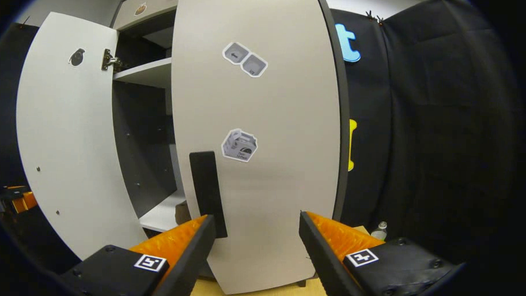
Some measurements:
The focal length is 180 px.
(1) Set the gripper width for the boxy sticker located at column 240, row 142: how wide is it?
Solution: 5.1cm
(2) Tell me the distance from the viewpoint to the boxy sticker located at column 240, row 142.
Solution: 28.9cm
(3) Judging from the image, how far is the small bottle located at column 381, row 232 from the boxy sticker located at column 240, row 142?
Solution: 65.0cm
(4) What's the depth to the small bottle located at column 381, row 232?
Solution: 45.1cm
